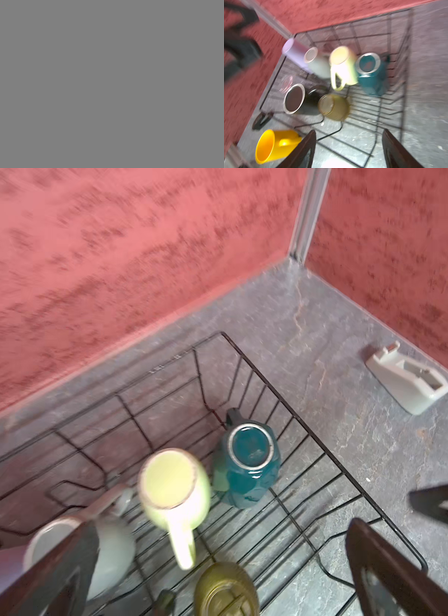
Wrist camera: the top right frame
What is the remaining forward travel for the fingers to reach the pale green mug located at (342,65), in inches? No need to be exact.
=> 7 inches
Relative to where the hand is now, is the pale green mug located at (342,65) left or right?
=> Left
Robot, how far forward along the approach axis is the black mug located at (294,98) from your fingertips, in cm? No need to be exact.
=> 16 centimeters
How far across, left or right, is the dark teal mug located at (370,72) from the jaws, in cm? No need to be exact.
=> 4 centimeters to the right
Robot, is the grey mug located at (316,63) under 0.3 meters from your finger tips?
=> Yes
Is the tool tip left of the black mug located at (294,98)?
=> No
